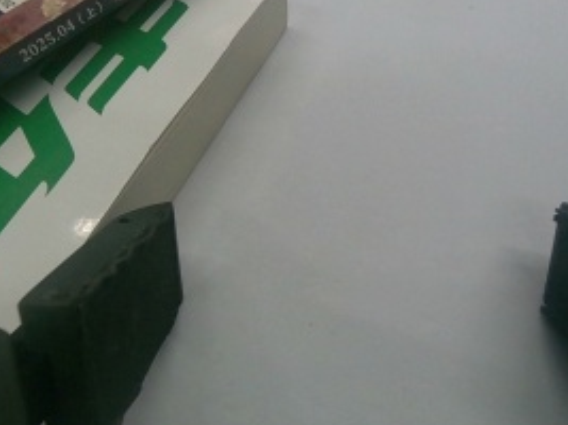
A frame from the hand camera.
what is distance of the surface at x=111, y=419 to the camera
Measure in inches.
2.5 in
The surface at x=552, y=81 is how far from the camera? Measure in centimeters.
12.4 cm
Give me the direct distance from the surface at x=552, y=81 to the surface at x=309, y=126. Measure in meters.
0.070 m
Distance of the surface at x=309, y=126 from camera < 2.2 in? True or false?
false
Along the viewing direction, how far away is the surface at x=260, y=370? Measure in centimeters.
9.5 cm
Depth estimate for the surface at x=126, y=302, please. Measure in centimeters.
6.8 cm
